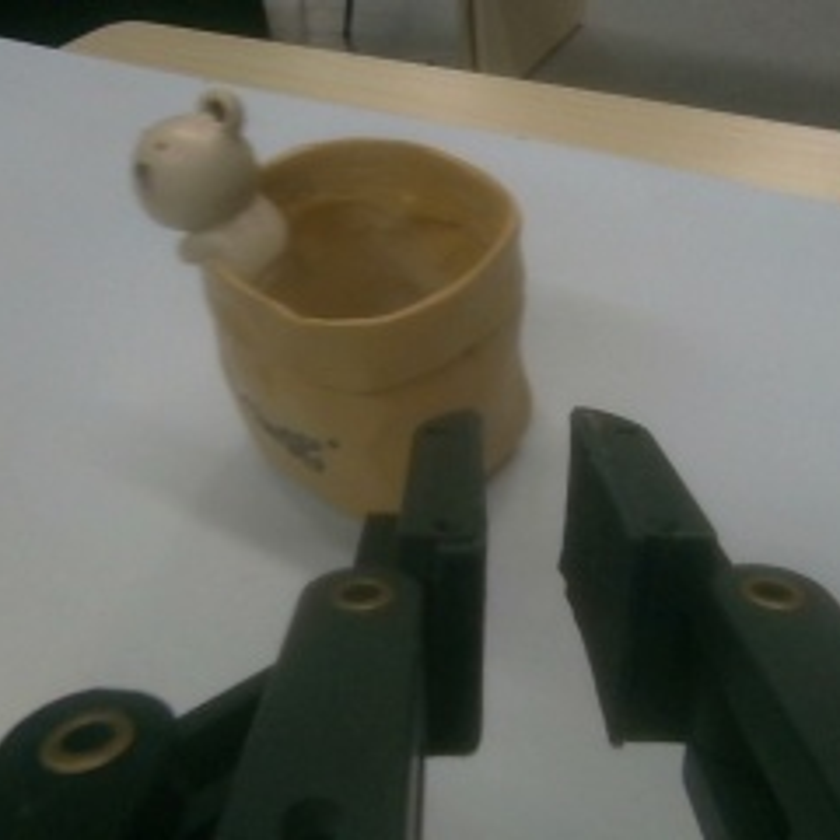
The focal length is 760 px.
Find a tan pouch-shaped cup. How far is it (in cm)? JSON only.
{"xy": [369, 337], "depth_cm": 15.7}
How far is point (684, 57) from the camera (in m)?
1.891
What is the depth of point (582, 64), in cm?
190.2
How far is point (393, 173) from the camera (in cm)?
20.0
